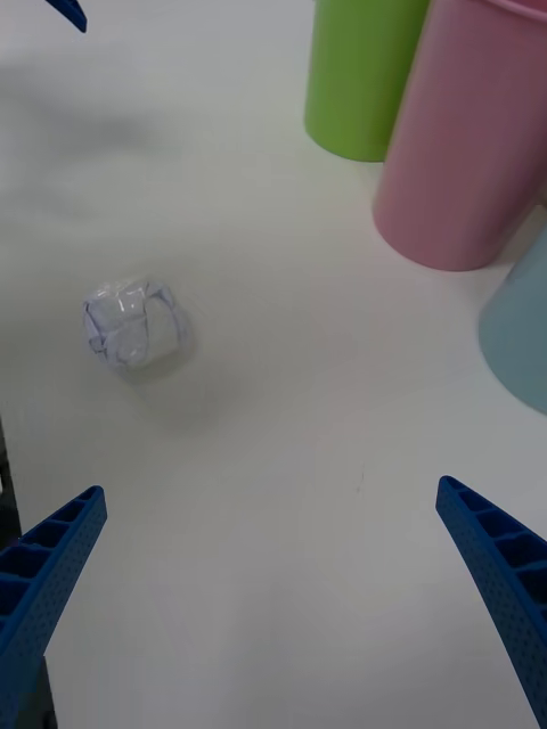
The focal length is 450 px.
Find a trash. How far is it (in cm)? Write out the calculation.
Position in the image: (133, 325)
Opposite edges: (89, 344), (175, 303)
Apparent size = √((175 - 89)² + (344 - 303)²) = 95 px
Physical size ≈ 7.3 cm
Distance from the camera = focal length × physical size / apparent size = 450 × 7.3 / 95 = 34.6 cm
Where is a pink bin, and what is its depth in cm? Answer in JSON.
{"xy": [467, 138], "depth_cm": 34.4}
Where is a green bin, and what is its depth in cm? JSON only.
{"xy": [365, 80], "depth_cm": 45.1}
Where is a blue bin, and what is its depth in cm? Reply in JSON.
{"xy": [519, 332], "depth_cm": 36.2}
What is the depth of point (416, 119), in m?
0.369
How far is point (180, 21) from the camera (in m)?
0.666
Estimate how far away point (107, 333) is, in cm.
33.7
